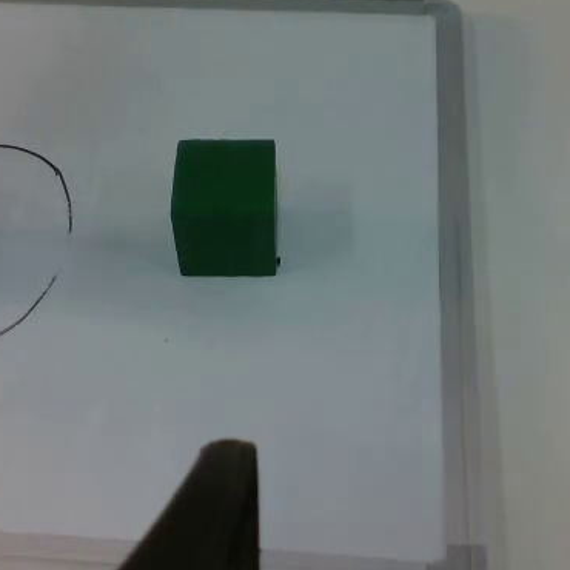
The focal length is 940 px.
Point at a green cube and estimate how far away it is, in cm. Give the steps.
Pixel: (225, 199)
Endpoints: (224, 140), (224, 274)
Apparent size = 274 − 140 = 134 px
Real size ≈ 6.6 cm
Depth = focal length × real size ÷ apparent size = 940 × 6.6 ÷ 134 = 46.3 cm
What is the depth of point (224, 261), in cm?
45.9
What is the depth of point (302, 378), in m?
0.431
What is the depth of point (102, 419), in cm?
42.1
